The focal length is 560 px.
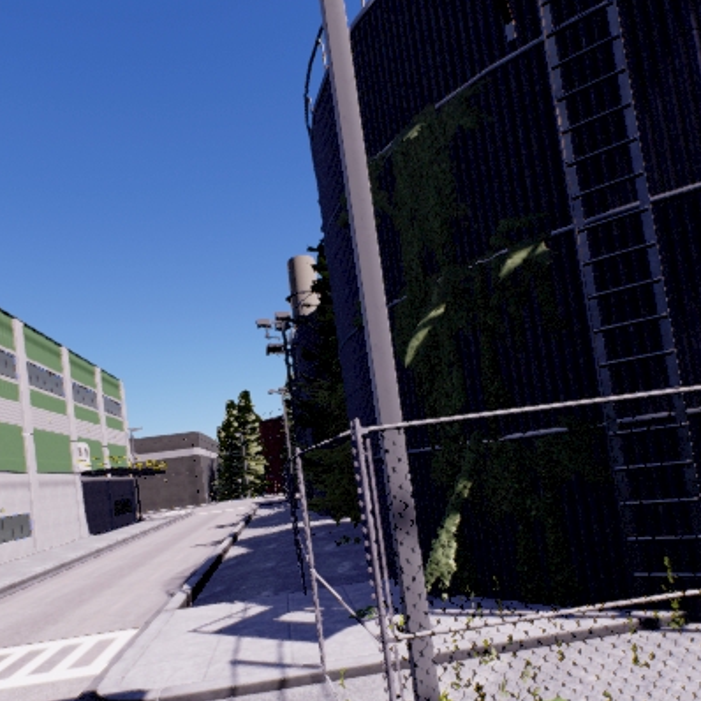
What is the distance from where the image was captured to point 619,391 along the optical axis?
340 inches

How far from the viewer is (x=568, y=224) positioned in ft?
30.8

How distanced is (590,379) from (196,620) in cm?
854

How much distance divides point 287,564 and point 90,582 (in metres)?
7.84

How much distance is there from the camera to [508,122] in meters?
10.2

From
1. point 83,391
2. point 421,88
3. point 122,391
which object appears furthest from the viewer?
point 122,391

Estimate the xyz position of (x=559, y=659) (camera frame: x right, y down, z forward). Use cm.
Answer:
(256, 381, 653)

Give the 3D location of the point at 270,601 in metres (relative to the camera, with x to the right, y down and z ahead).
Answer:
(-1.74, 5.46, 11.45)

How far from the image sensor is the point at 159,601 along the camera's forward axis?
14.1 meters

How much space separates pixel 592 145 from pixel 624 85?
811 mm

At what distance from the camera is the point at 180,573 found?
18.6m

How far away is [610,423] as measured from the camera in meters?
8.37

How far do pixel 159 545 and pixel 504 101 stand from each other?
27.7m

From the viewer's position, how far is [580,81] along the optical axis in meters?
9.55

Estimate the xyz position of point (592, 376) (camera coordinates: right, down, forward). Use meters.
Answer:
(3.72, 0.47, 8.90)

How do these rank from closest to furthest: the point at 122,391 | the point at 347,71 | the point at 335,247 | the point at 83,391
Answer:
the point at 347,71, the point at 335,247, the point at 83,391, the point at 122,391

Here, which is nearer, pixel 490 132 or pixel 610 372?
pixel 610 372

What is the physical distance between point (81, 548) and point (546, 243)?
113ft

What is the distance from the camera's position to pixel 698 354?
26.9 feet

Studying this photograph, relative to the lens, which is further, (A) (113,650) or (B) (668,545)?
(A) (113,650)

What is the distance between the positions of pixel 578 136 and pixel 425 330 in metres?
3.69

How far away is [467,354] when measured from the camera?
10.4 meters

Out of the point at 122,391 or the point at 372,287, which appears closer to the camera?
the point at 372,287
